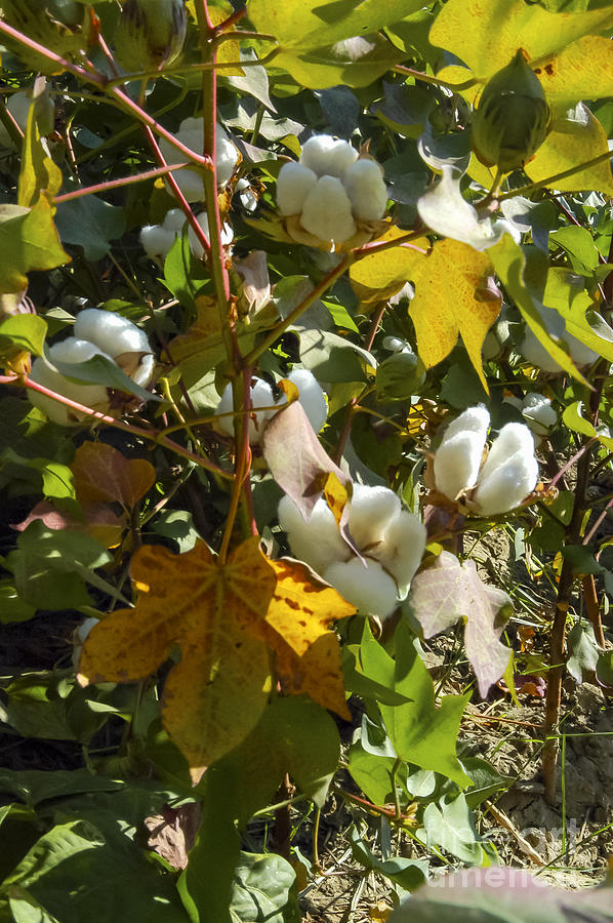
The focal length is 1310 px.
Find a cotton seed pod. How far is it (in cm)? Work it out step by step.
Location: (511, 117)
Edges: (499, 168), (523, 51)
Span in pixels = √((523 - 499)² + (168 - 51)²) = 119 px
Actual span ≈ 5.1 cm
Depth = focal length × actual span / span in pixels = 1310 × 5.1 / 119 = 56.1 cm
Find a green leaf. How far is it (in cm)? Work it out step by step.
Location: (423, 716)
Edges: (401, 621), (460, 786)
Span in pixels = √((460 - 401)² + (786 - 621)²) = 175 px
Actual span ≈ 9.5 cm
Depth = focal length × actual span / span in pixels = 1310 × 9.5 / 175 = 71.1 cm
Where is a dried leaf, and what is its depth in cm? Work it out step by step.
Location: (466, 605)
Edges: (433, 566), (502, 674)
Span in pixels = √((502 - 433)² + (674 - 566)²) = 128 px
Actual span ≈ 6.8 cm
Depth = focal length × actual span / span in pixels = 1310 × 6.8 / 128 = 69.6 cm
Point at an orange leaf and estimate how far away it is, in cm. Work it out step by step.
Location: (202, 643)
Edges: (186, 555), (200, 776)
Span in pixels = √((200 - 186)² + (776 - 555)²) = 221 px
Actual span ≈ 10.6 cm
Depth = focal length × actual span / span in pixels = 1310 × 10.6 / 221 = 62.8 cm
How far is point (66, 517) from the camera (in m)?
0.708
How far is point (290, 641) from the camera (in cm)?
62.9
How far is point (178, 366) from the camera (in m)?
0.674
